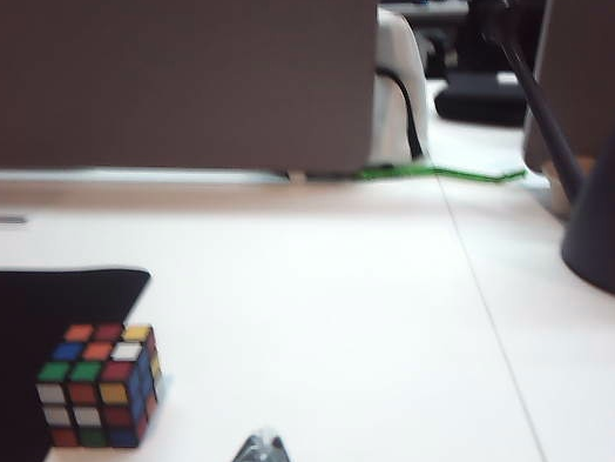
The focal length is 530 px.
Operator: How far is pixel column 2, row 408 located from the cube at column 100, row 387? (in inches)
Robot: Around 4.3 in.
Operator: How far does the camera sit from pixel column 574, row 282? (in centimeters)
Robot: Around 52.4 cm.
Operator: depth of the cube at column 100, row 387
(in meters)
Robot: Around 0.327 m.
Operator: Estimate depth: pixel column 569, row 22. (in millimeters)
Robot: Around 635 mm.
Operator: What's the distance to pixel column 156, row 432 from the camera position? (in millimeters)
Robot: Around 364 mm.
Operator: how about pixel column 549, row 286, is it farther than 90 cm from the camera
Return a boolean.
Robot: False
